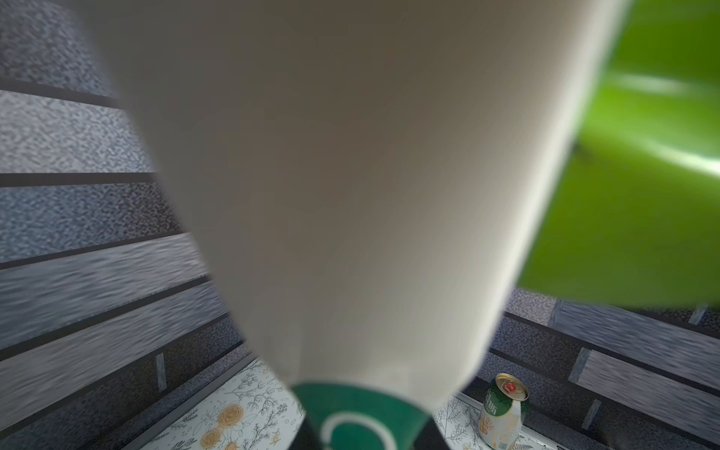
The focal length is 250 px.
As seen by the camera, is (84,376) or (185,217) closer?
(185,217)

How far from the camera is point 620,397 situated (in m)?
0.485

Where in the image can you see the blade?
(643, 195)

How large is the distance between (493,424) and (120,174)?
0.442 m

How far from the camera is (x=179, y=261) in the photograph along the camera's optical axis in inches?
16.25

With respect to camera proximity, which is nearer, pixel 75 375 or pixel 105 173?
pixel 105 173

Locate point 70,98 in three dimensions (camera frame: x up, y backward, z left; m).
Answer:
(0.125, -0.269, 0.313)

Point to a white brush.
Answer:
(350, 195)

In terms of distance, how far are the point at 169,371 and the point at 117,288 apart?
0.588 feet

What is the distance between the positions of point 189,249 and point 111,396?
0.218 metres

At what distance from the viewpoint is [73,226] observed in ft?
0.969

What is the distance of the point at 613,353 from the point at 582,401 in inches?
4.71

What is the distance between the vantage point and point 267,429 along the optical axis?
433 mm

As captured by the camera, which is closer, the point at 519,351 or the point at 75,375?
the point at 75,375

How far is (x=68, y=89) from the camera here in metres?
0.267

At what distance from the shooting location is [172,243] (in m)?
0.396

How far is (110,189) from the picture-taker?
1.039 feet

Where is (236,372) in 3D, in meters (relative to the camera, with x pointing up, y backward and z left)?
(-0.294, -0.531, 0.268)

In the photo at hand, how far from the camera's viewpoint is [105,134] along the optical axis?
0.300 m
